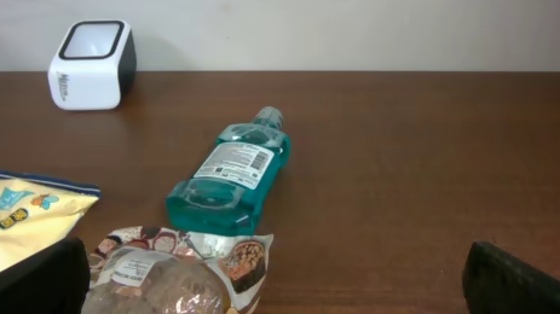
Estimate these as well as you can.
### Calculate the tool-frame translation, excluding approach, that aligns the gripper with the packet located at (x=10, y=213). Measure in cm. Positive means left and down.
20.2, 11.9

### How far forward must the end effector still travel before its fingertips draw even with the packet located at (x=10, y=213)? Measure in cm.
16.5

